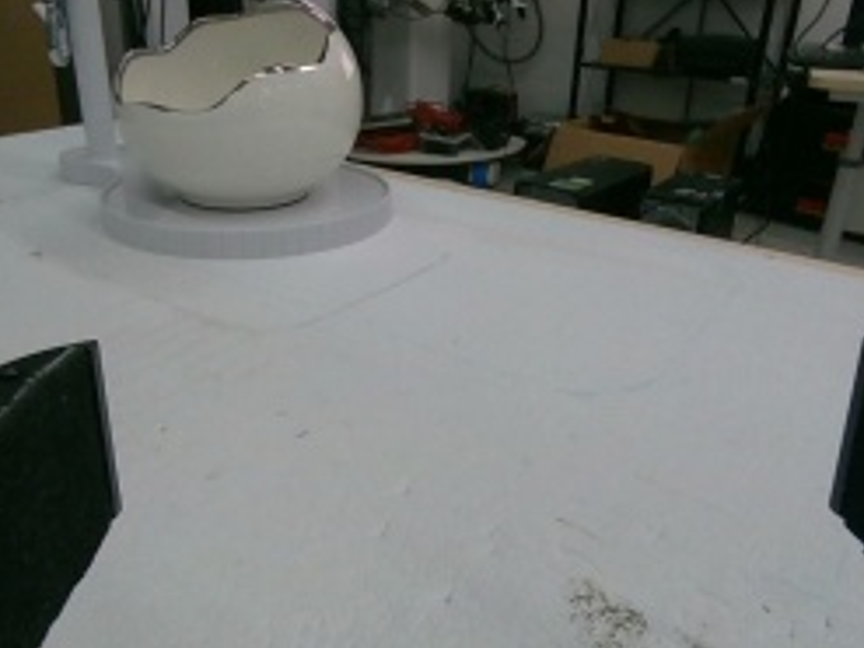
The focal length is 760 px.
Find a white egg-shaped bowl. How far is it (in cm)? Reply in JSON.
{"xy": [236, 103], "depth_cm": 36.3}
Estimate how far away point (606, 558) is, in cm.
19.3
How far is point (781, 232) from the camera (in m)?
2.32
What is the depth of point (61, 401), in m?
0.08
